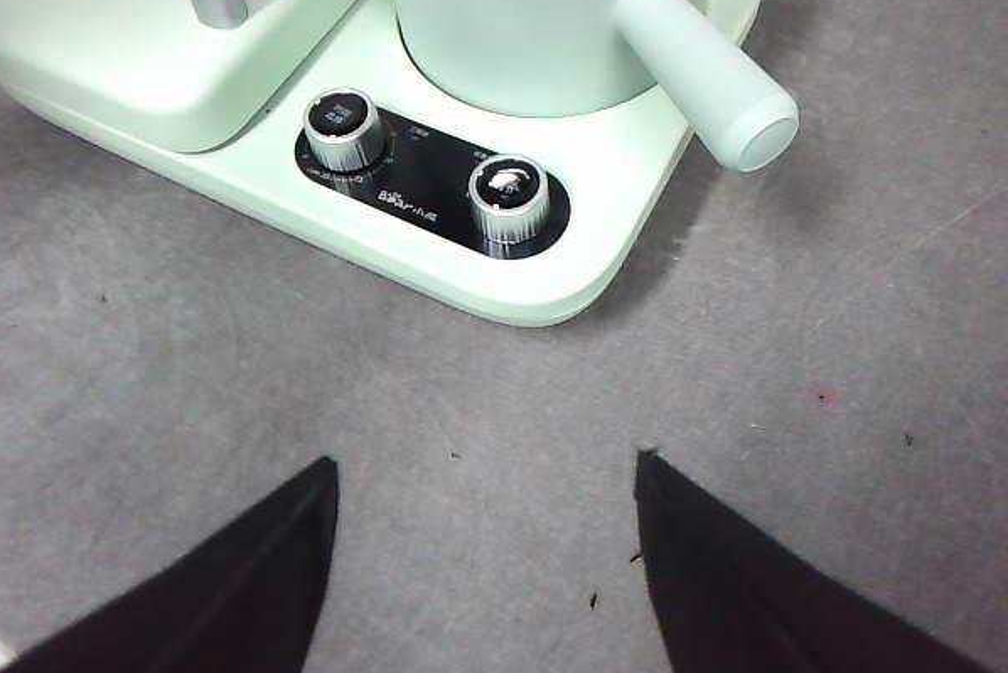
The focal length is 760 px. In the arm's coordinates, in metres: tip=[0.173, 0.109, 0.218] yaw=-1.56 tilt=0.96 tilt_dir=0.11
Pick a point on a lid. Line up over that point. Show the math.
Lid: pixel (85, 14)
Where the gripper would land: (552, 665)
Error right in the image ≈ -0.203 m
Error up in the image ≈ 0.269 m
Image right, in the arm's axes = (cos(yaw), sin(yaw)) = (cos(-1.56), sin(-1.56)) = (0.011, -1.000)
Image up, in the arm's axes = (-sin(yaw), cos(yaw)) = (1.000, 0.011)
Move = error right × image right + error up × image up = -0.203 × (0.011, -1.000) + 0.269 × (1.000, 0.011) = (0.267, 0.206) m
Goal = tip + move = (0.173, 0.109) + (0.267, 0.206) = (0.440, 0.315) m
Distance to move = √(0.267² + 0.206²) = 0.337 m
Lined up before moving (within 0.02 m)? 0.337 ≥ 0.02, so no
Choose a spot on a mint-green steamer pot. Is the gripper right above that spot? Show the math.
Mint-green steamer pot: pixel (530, 22)
Where the gripper would land: (552, 665)
Error right in the image ≈ 0.007 m (as if seen from straight overhead; perspective puts the point's pixel left of the landing spot)
Error up in the image ≈ 0.218 m
Image right, in the arm's axes = (cos(yaw), sin(yaw)) = (cos(-1.56), sin(-1.56)) = (0.011, -1.000)
Image up, in the arm's axes = (-sin(yaw), cos(yaw)) = (1.000, 0.011)
Move = error right × image right + error up × image up = 0.007 × (0.011, -1.000) + 0.218 × (1.000, 0.011) = (0.218, -0.005) m
Goal = tip + move = (0.173, 0.109) + (0.218, -0.005) = (0.391, 0.104) m
Distance to move = √(0.218² + (-0.005)²) = 0.218 m
Lined up (within 0.02 m)? 0.218 ≥ 0.02, so no
